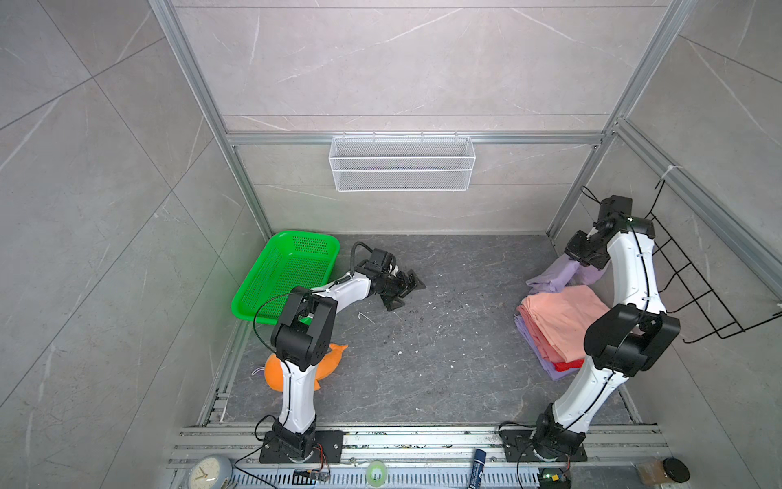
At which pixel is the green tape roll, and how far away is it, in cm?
(373, 465), 72.3 cm
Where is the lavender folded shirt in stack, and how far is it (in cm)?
(555, 375), 85.8 cm
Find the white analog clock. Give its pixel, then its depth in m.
(215, 471), 0.682 m
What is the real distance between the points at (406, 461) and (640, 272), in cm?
66.8
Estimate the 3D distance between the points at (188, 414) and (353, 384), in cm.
44.1
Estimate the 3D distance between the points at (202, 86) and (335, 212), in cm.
55.0
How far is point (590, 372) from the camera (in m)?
0.562
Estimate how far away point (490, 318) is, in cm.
98.8
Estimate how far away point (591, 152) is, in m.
0.979
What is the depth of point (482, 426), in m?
0.798
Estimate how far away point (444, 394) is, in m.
0.836
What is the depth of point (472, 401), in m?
0.824
